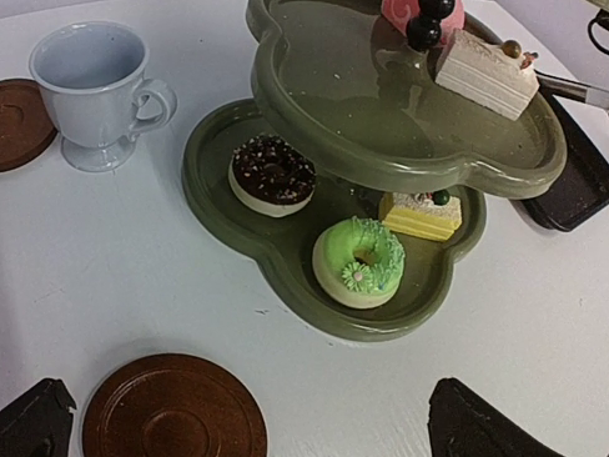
**Question:** Where would you grab the white mug, its left or right side, to pull it in toward the middle of the image?
**Answer:** Right

**Question:** To slide the white mug horizontally in the image until it touches the yellow cake, which way does the white mug move, right or left?
**Answer:** Right

**Question:** Which way, right or left, should the robot turn its wrist to bring the brown coaster located at (175,428) to the middle of the picture?
**Answer:** Left

**Question:** Is a left pan the correct fix for the yellow cake being off-centre?
**Answer:** No

